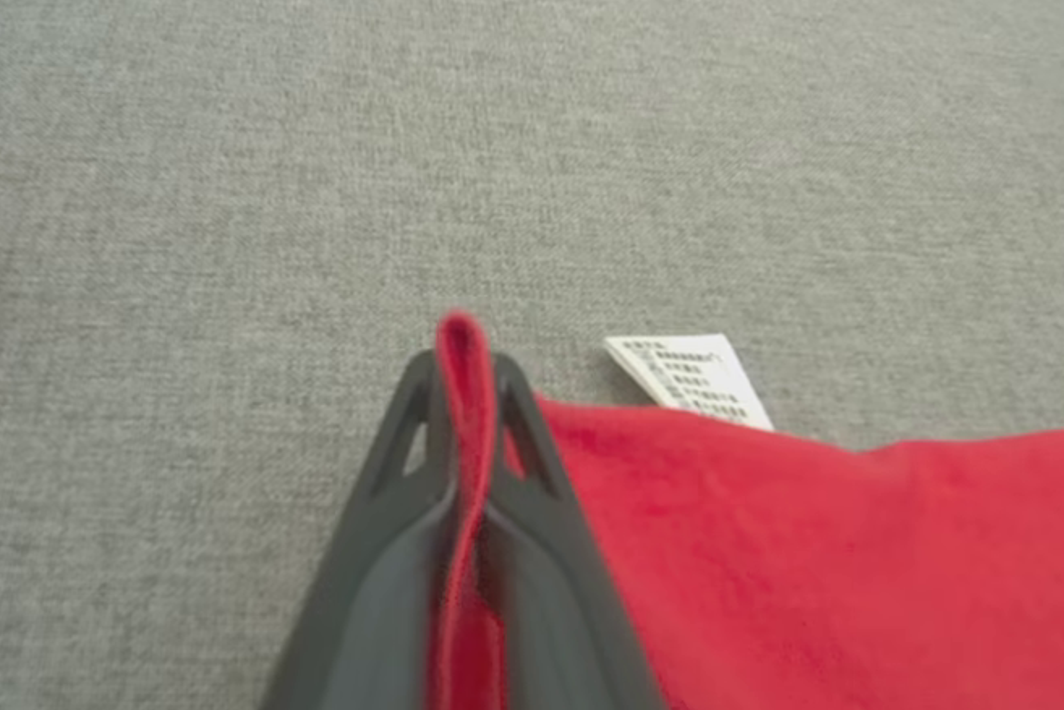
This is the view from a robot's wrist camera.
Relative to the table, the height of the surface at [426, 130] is 0.0 centimeters.
